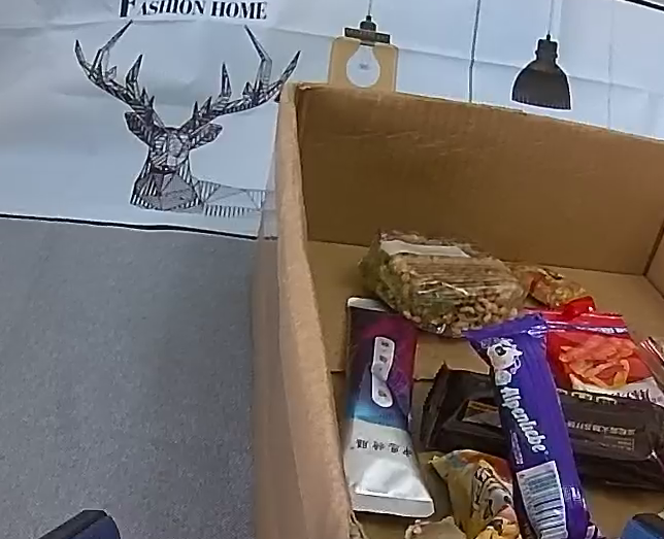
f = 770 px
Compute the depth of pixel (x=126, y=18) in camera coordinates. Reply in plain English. The distance from the camera to pixel (x=126, y=18) is 620 mm.
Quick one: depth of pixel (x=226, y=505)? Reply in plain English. Looking through the camera, pixel (x=226, y=505) is about 314 mm away.
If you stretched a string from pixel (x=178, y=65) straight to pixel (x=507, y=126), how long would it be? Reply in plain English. The direct distance between pixel (x=178, y=65) and pixel (x=507, y=126) works out to 299 mm.
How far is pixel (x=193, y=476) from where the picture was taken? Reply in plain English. From the viewpoint of this photo, pixel (x=193, y=476) is 326 mm away.
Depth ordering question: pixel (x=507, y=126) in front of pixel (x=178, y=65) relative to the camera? yes
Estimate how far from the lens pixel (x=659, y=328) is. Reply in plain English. Pixel (x=659, y=328) lies at roughly 458 mm from the camera.
